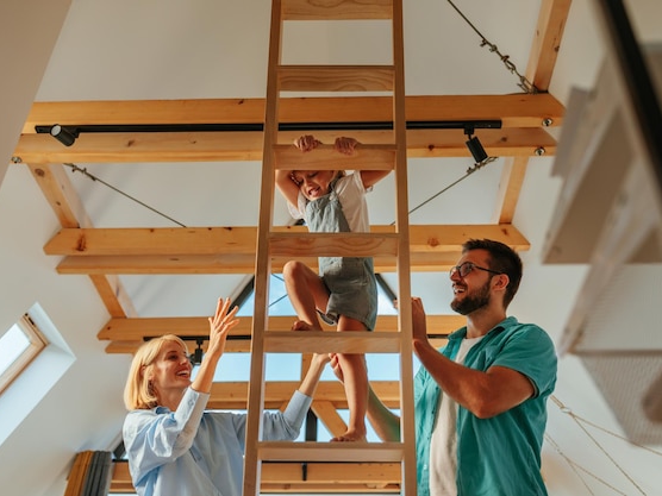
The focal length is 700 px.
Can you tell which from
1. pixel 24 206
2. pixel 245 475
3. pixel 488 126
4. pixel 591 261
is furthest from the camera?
pixel 24 206

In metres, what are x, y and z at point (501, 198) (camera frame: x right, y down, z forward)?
(1.00, -0.29, 4.06)

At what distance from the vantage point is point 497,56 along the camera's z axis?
344 cm

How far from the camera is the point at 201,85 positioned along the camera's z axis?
3843 mm

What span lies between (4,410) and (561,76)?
4.05 meters

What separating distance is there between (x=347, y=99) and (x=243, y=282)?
3012 mm

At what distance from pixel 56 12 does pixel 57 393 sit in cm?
331

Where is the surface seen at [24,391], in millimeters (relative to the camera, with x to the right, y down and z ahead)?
(-2086, 980, 4768)

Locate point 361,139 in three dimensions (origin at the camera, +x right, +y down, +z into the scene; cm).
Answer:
(14, -51, 331)

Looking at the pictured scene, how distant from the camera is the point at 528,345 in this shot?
1.89 metres

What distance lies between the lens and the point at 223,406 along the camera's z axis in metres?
6.16

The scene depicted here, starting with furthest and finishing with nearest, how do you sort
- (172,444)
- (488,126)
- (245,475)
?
(488,126)
(172,444)
(245,475)

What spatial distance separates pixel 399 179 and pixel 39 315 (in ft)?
10.6

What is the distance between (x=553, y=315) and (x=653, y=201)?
379 centimetres

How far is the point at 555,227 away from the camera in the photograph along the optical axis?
0.68 meters

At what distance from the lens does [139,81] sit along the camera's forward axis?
12.0ft

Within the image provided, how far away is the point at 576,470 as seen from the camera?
5197 millimetres

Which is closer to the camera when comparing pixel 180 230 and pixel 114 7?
pixel 114 7

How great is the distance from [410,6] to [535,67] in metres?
0.73

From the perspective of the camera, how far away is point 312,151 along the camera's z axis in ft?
6.74

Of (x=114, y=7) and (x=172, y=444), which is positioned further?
(x=114, y=7)

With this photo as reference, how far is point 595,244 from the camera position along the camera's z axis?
2.15 feet

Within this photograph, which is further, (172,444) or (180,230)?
(180,230)
